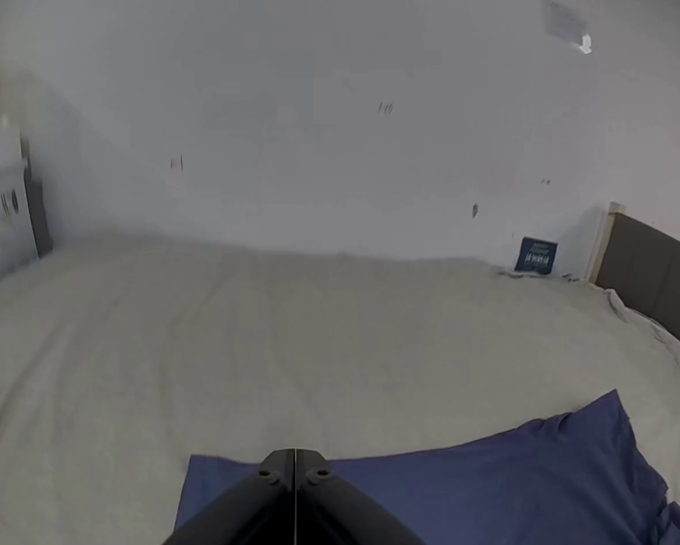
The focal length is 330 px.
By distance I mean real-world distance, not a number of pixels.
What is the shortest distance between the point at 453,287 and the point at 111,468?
32.49 inches

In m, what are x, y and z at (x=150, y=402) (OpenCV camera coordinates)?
(-0.245, 0.167, 0.352)

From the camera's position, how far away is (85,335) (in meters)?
0.447

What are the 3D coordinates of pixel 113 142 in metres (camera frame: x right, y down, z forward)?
(-0.747, -0.474, 0.881)

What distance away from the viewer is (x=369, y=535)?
5.6 cm

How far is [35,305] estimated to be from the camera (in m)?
0.498

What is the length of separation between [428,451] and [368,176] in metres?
0.825

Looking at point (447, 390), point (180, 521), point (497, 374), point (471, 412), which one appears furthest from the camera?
point (497, 374)

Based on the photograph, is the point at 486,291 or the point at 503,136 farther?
the point at 503,136

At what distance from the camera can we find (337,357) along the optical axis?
50.5 cm

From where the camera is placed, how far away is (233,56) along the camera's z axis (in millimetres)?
828

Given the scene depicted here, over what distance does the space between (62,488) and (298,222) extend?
0.931 m

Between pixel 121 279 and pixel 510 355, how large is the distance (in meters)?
0.870

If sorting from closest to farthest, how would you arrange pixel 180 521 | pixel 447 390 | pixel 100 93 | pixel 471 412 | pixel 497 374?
pixel 180 521
pixel 471 412
pixel 447 390
pixel 497 374
pixel 100 93

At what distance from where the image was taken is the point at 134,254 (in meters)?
0.828

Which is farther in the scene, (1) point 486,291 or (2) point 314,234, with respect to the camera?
(2) point 314,234

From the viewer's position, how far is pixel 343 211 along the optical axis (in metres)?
1.031

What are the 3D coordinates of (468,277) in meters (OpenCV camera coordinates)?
(0.381, 0.010, 0.927)

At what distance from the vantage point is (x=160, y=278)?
0.696m

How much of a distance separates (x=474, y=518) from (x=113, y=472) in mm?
402

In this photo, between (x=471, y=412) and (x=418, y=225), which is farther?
(x=418, y=225)

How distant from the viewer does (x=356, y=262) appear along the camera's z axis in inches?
37.15

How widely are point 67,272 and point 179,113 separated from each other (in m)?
0.591
